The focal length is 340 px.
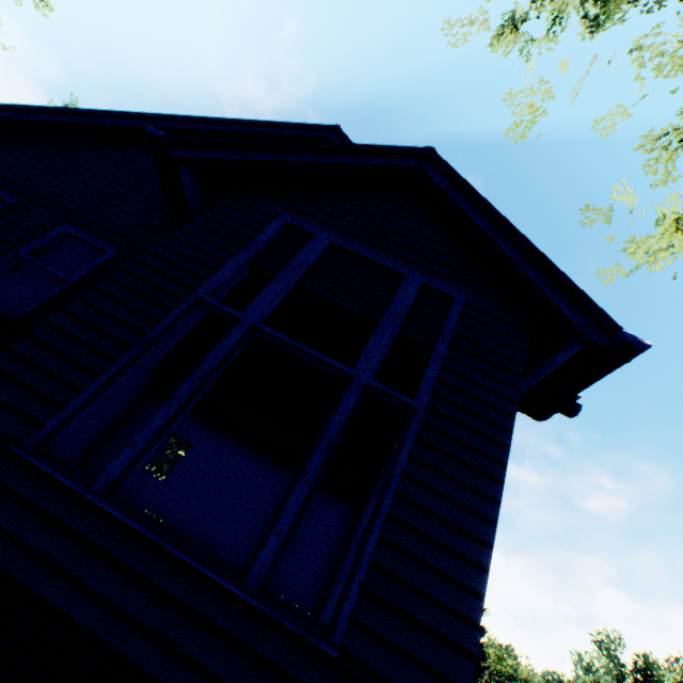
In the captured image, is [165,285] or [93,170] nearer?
[165,285]

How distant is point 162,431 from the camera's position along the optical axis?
2.67m

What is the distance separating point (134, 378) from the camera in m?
4.15

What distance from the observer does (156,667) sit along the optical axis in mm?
1900

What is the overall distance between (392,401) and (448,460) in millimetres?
679

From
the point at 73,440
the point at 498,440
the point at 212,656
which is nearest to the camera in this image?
the point at 212,656

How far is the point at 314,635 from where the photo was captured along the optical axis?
207 cm

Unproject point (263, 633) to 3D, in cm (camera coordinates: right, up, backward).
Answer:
(-47, -175, -205)

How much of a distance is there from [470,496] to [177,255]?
3.68 m

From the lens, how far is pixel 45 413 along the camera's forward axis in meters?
2.57

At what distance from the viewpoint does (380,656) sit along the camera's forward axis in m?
2.07

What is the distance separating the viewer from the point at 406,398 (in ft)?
10.3

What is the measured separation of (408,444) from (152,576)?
198 centimetres

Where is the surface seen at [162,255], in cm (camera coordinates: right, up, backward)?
(-193, 93, -368)

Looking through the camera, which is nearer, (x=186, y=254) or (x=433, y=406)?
(x=433, y=406)

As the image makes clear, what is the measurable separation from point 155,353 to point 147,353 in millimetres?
1385

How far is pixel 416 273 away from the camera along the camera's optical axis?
4.14 metres

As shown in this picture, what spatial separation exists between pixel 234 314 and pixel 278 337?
1.66ft

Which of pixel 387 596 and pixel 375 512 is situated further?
pixel 375 512

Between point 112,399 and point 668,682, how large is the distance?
83.6m

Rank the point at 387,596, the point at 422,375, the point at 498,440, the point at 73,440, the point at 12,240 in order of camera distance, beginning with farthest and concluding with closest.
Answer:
the point at 422,375 > the point at 12,240 > the point at 73,440 > the point at 498,440 > the point at 387,596

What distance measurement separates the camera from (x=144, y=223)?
18.3 feet

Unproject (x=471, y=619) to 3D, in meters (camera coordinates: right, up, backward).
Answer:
(0.85, -1.83, -2.25)
